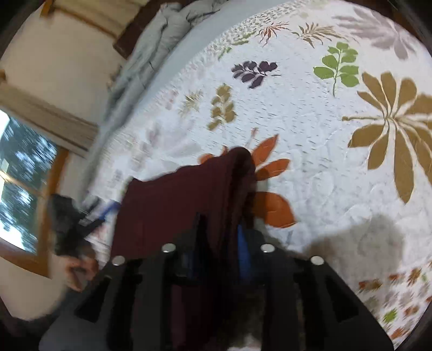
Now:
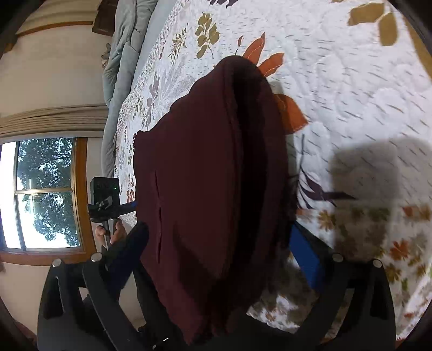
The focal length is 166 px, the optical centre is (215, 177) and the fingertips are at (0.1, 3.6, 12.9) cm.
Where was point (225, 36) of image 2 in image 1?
[241, 120]
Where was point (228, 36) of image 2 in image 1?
[243, 121]
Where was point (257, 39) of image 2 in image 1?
[270, 137]
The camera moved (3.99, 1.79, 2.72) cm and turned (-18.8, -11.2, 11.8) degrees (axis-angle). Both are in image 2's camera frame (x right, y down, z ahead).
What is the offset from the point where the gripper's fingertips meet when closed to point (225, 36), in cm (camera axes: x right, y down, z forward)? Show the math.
In image 1: (241, 120)
Lens distortion: too large to triangulate
Depth ≈ 16.9 cm
Right of the camera ≈ 1.4 cm
Down from the camera ≈ -19.9 cm
From the fingertips = (right, down, depth) − fingertips = (1.4, -19.9, 16.9) − (0.1, 3.6, 12.9) = (1.3, -23.5, 4.0) cm
Would closing now pinch that exact spot? no
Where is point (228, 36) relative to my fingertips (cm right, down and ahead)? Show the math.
In image 1: (243, 121)
Lens distortion: too large to triangulate
Depth ≈ 16.4 cm
Right of the camera ≈ 1.7 cm
Down from the camera ≈ -19.4 cm
From the fingertips = (right, down, depth) − fingertips = (1.7, -19.4, 16.4) − (0.1, 3.6, 12.9) = (1.6, -23.0, 3.5) cm
Would closing now pinch that exact spot? no
